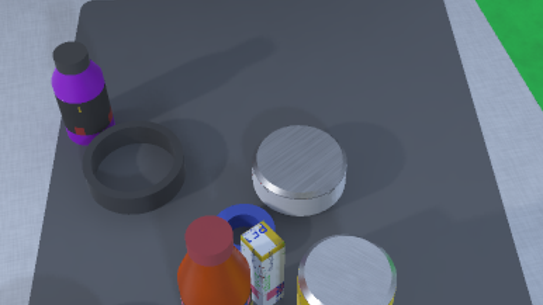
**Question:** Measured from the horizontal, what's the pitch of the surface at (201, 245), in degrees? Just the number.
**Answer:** 1

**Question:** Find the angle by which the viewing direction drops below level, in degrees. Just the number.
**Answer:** 51

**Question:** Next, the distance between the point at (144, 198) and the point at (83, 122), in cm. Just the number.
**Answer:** 10

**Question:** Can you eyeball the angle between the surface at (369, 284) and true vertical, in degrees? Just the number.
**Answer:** 90

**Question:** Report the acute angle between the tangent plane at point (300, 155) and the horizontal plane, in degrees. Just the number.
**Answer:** 0

